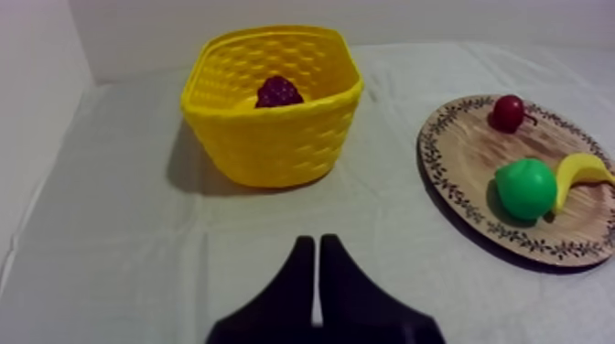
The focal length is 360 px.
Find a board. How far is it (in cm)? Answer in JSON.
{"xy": [457, 137], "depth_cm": 45.5}
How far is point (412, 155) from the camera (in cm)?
43.9
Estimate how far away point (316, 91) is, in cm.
53.3
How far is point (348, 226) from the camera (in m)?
0.363
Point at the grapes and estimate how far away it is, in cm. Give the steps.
Position in the image: (278, 91)
Opposite edges: (258, 93), (297, 89)
Apparent span = sqrt((297 - 258)**2 + (93 - 89)**2) = 39 px
True span ~ 5.3 cm
Depth = focal length * true span / apparent span = 360 * 5.3 / 39 = 48.9 cm
